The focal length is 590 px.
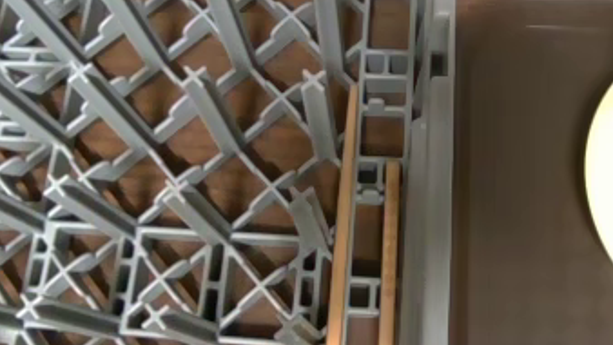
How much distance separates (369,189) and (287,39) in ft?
0.354

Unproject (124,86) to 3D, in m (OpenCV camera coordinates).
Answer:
(-0.111, -0.052, 0.368)

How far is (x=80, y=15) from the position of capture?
39.6 centimetres

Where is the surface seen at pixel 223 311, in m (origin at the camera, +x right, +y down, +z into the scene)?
(-0.043, 0.073, 0.306)

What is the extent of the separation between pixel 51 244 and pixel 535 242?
0.266 meters

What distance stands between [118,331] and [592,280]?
0.252m

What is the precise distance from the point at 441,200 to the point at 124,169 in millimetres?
202

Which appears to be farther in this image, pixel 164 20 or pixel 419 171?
pixel 164 20

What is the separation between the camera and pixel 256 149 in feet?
1.142

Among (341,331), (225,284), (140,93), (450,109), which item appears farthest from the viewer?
(140,93)

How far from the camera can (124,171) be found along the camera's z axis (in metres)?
0.351

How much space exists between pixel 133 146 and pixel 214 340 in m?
0.118

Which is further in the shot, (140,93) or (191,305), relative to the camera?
(140,93)

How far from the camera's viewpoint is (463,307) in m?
0.305

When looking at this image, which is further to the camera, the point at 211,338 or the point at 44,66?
the point at 44,66

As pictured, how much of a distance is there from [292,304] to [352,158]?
85 mm

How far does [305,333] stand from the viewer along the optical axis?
11.63 inches

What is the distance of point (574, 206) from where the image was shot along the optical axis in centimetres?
31.9

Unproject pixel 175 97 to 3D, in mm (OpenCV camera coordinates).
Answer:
(-80, -45, 367)

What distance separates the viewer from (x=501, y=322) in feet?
0.984

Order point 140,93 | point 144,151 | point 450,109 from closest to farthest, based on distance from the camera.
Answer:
point 450,109, point 144,151, point 140,93

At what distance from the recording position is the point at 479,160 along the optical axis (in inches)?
13.14

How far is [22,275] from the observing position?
33.1 centimetres
